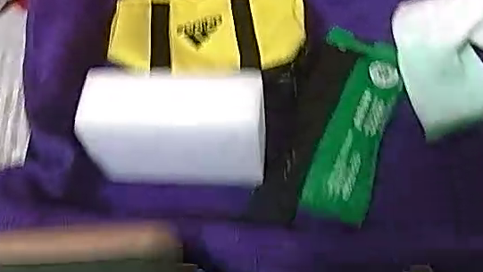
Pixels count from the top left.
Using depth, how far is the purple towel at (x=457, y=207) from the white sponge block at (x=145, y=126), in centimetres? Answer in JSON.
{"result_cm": 16.0}

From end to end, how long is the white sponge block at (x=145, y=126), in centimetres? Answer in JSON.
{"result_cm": 8.2}

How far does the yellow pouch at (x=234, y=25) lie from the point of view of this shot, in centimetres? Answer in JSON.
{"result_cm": 29.6}

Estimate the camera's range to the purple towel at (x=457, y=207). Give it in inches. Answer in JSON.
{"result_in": 10.9}

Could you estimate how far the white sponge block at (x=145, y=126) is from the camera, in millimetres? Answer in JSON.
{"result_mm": 224}

